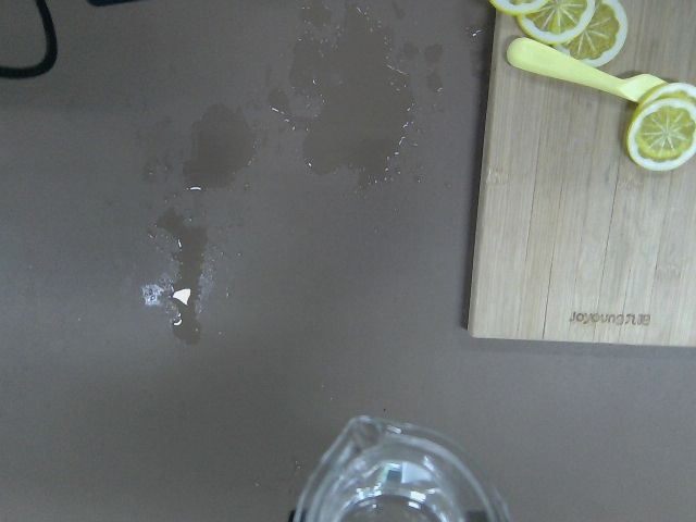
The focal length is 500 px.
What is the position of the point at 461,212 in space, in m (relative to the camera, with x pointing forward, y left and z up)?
(0.443, -0.099, 0.041)

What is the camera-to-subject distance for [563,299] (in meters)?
0.44

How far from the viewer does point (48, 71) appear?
1.395 ft

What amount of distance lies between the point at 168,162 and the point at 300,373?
0.744ft

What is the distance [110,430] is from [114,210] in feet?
0.71

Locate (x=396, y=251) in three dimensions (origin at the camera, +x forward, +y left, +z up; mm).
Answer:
(451, -42, 7)

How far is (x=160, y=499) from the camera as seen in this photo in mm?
509

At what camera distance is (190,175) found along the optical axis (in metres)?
0.44

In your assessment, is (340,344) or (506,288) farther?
(340,344)

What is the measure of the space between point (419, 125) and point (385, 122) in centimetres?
2.9

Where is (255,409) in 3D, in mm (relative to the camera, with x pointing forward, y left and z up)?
(487, 91, -145)

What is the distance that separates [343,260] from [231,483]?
10.05 inches

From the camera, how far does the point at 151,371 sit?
481mm

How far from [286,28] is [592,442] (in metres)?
0.47

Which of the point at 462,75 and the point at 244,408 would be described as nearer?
the point at 462,75

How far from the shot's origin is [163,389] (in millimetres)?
484

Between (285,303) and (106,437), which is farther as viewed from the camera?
(106,437)

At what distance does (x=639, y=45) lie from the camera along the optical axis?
0.39 m

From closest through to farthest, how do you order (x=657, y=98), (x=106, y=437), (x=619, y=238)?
(x=657, y=98) < (x=619, y=238) < (x=106, y=437)

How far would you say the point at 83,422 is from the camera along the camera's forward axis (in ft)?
1.62

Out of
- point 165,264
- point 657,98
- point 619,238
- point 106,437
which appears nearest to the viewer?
point 657,98

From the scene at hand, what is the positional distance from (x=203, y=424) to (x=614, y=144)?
0.45 m

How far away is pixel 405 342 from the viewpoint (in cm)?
46.9
